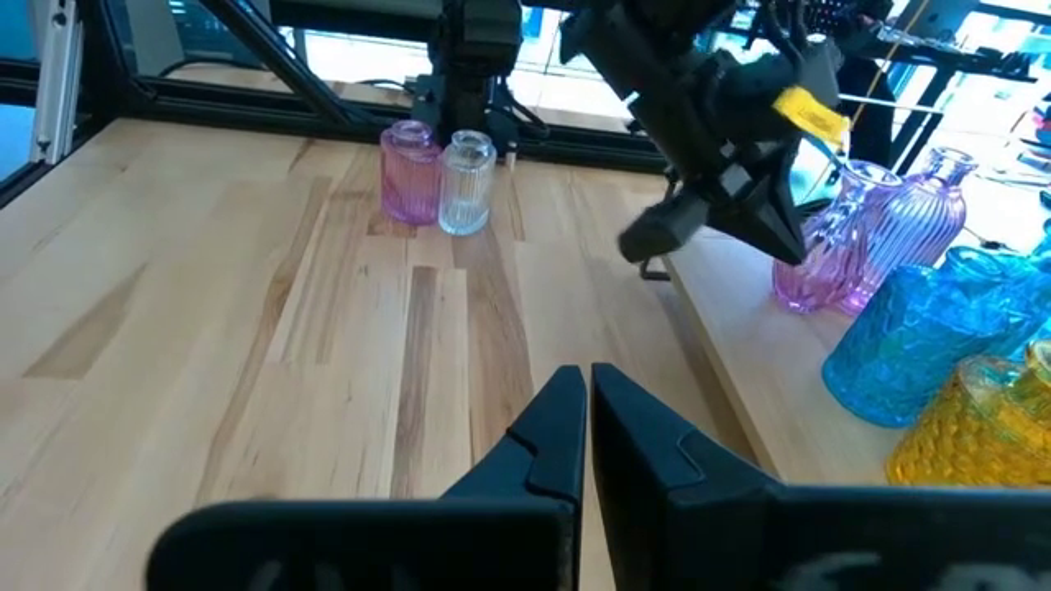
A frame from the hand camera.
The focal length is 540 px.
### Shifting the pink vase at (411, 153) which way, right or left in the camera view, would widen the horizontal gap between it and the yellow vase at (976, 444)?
left

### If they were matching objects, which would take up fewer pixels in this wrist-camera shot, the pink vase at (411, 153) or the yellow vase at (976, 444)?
the pink vase

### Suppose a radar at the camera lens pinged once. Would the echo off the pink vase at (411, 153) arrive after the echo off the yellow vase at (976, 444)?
yes

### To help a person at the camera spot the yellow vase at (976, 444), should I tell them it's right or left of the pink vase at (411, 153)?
right

